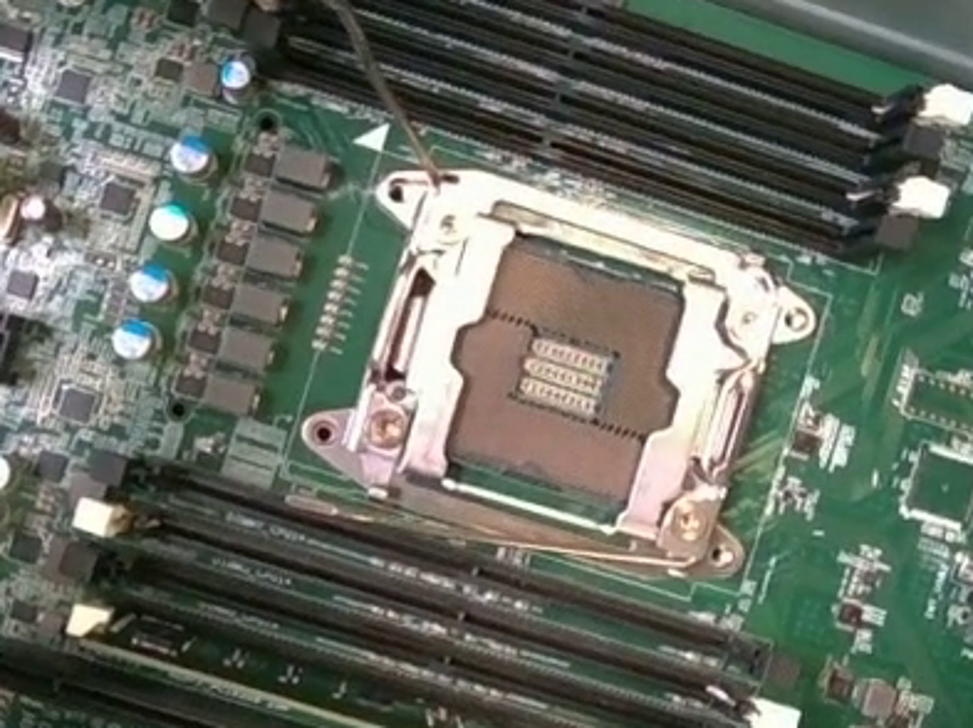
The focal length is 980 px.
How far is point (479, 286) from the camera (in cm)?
21.4
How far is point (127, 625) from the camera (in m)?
0.199
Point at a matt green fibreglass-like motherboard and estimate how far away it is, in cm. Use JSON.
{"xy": [944, 484], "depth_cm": 22.3}
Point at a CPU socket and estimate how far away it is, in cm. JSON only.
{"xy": [565, 377], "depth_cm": 22.0}
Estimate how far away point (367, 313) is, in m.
0.219
